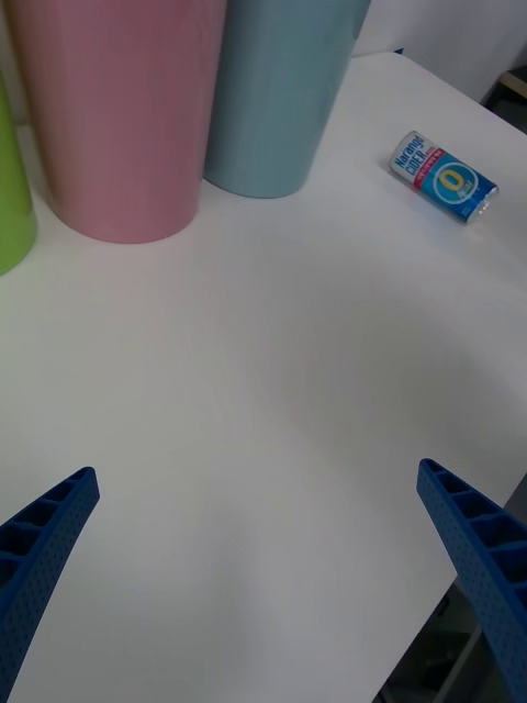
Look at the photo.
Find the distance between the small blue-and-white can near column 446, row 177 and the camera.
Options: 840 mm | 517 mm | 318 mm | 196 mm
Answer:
517 mm
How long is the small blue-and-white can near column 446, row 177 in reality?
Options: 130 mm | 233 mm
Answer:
130 mm
